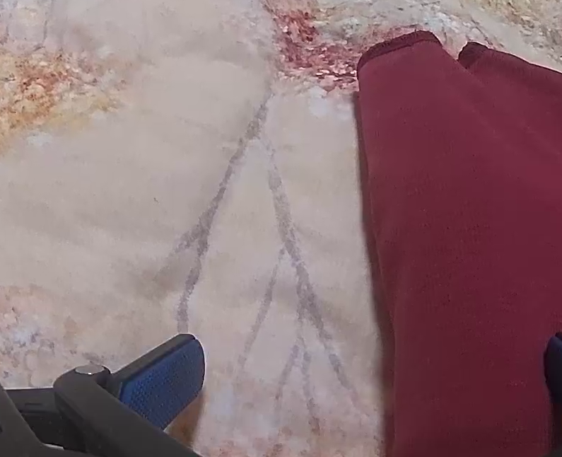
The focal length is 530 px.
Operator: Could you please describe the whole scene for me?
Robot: A folded dark red piece of clothing or cloth lies on a cream fabric surface printed with greyish branching lines and patches of red, orange and yellow. Parts of a black gripper with blue pads show at the lower edges of the photo.
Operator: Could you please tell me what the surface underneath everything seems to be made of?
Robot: It seems to be made of a soft, printed fabric.
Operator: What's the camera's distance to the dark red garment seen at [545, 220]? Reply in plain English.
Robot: It's about 0.162 m away.
